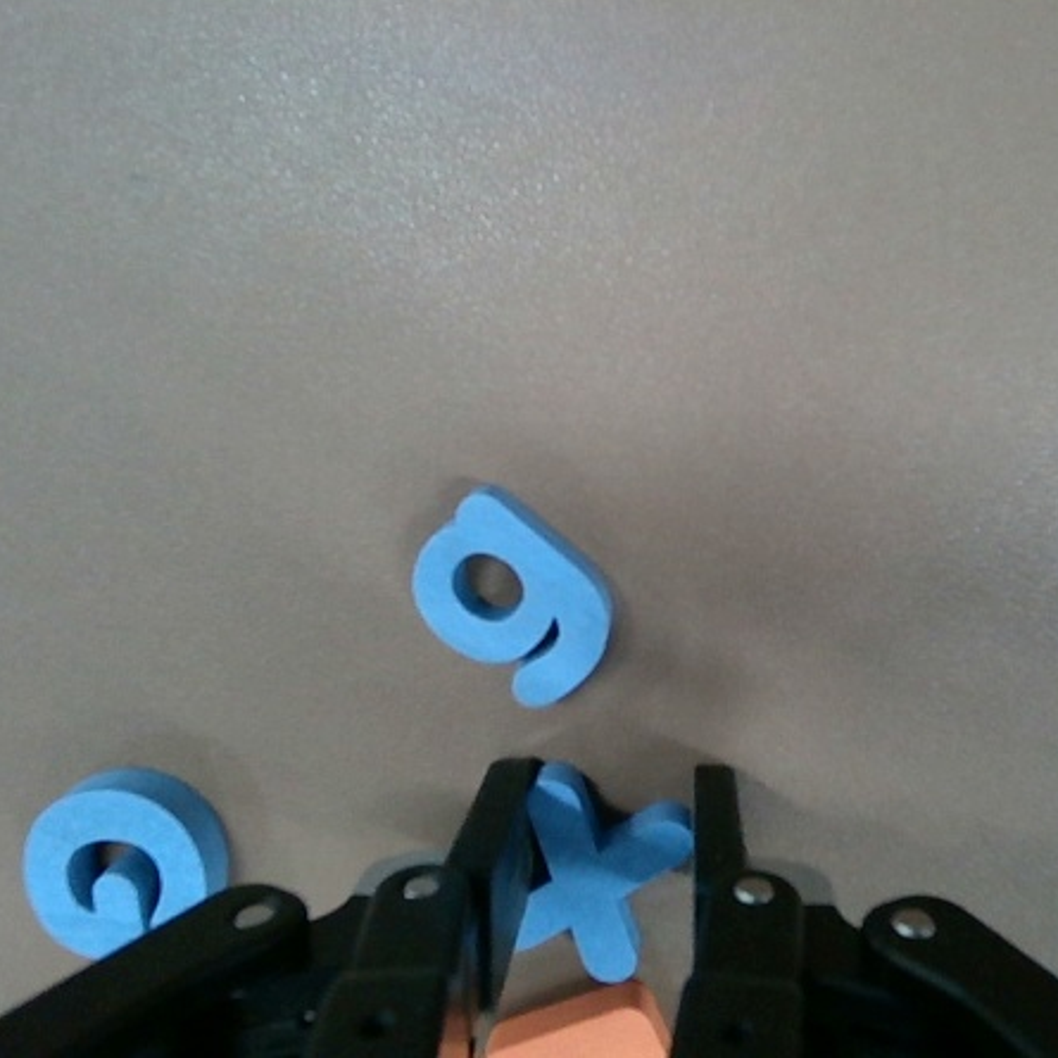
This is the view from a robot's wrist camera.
[request] Depth estimate for the blue foam letter @ [557, 624], please.
[reply] 149 mm.
[request] In the real world, how wide is the blue foam letter @ [557, 624]?
[reply] 33 mm.
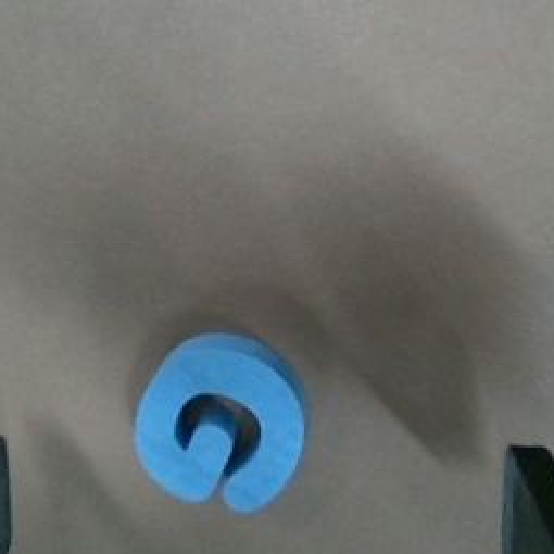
[request] Depth estimate for the blue foam letter @ [209, 368], please.
[reply] 156 mm.
